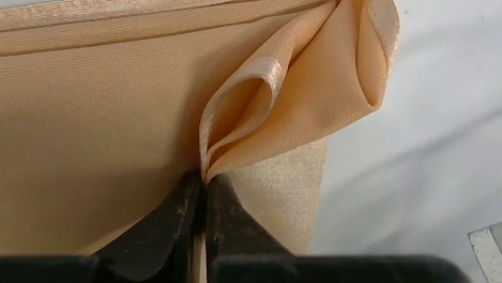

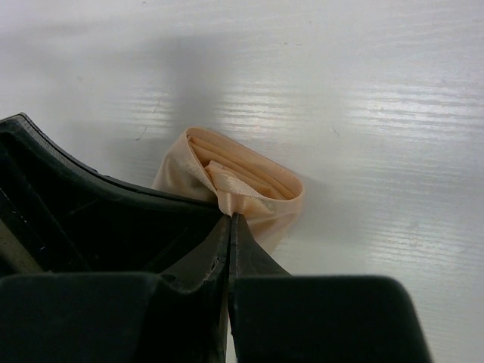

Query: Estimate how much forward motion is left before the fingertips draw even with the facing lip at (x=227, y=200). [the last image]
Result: 11 mm.
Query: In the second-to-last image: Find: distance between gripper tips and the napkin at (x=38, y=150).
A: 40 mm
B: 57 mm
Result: B
